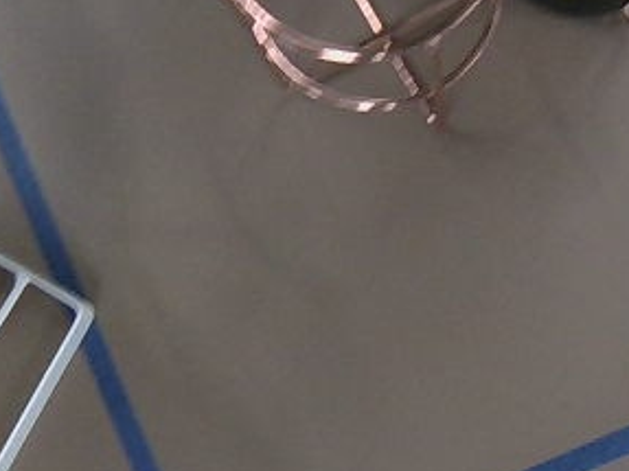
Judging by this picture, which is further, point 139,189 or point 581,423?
point 139,189

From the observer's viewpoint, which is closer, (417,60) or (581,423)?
(581,423)

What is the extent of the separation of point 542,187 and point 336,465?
0.439ft

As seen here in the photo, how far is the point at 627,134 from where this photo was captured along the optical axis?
39.3 cm

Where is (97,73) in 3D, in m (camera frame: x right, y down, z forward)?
(-0.088, -0.066, 0.420)

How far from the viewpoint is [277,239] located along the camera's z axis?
1.319 feet

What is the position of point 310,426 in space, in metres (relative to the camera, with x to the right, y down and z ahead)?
(-0.002, 0.073, 0.391)

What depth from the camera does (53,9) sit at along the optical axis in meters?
0.426

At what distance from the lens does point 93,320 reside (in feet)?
1.334

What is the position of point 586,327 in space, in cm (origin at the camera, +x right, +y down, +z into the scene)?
(10.4, 3.5, 38.5)

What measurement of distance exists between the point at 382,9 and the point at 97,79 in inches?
4.69

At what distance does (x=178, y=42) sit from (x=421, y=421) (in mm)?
181

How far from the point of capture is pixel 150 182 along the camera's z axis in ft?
1.348

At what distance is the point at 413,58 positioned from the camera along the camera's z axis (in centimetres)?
41.1

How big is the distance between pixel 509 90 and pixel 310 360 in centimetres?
13.2

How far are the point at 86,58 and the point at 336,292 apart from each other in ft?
0.461

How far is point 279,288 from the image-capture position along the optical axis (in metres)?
0.400

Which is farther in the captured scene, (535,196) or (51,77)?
(51,77)

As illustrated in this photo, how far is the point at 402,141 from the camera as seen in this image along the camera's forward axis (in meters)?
0.402

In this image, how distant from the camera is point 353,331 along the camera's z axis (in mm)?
394

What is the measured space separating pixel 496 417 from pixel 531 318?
0.040 metres
